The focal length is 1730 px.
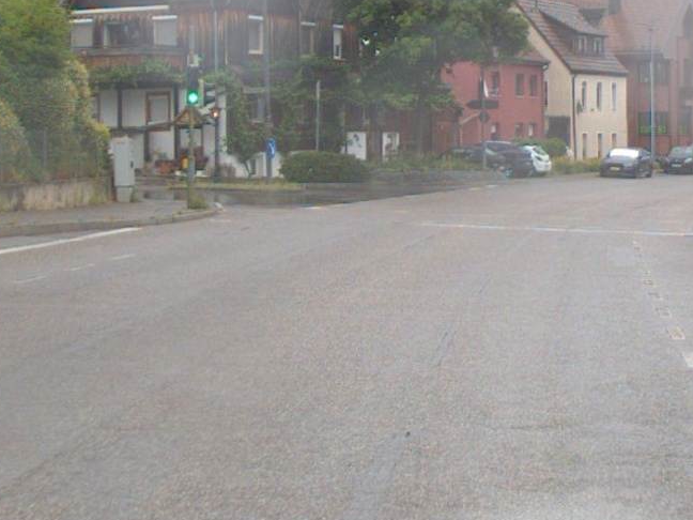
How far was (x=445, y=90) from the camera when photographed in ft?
221

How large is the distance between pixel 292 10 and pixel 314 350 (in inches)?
2155

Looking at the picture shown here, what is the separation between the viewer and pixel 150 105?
6575 centimetres

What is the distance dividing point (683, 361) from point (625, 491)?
5.15 metres

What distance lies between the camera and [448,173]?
219 ft

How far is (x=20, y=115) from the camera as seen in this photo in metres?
37.0

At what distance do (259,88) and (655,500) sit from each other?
5754 centimetres

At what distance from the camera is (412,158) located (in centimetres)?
6765

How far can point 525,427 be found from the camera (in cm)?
999

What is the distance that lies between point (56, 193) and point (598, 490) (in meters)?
29.8

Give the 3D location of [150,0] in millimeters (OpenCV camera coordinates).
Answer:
(-7306, -9253, 65243)

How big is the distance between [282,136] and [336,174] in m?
4.45

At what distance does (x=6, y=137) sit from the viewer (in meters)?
34.8

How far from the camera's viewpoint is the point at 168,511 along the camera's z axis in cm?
772

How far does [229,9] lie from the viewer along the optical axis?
63.6 meters

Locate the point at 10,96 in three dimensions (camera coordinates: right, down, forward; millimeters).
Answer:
(-6979, -3272, 36726)

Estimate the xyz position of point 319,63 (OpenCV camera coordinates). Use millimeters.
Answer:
(-1092, -7488, 69296)
